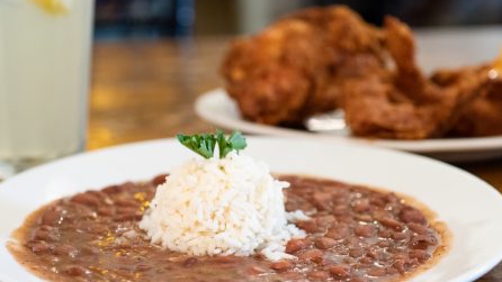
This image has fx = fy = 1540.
Question: Please compute the straight-line distance between the fried chicken piece at [299, 64] and the drinking glass at [25, 12].
Answer: Approx. 7.5 in

Question: distance camera the drinking glass
Answer: Approx. 35.3 in

Question: What depth would a depth sensor at the camera report for the plate of fried chicken at [364, 90]?
Answer: Approx. 37.4 in

Question: How far is the green herb sprig at [212, 143] located from the plate of fried chicken at [364, 90]?
Answer: Approx. 8.0 in

Question: What distance separates the white plate at [438, 146] from the point at [207, 158]?
Answer: Approx. 6.7 in

Question: Does the point at [357, 242] fall at a range of less than 20 in from the camera?
Answer: Nope

Question: How far does the camera sit from the green herb sprig?
Answer: Approx. 30.2 in

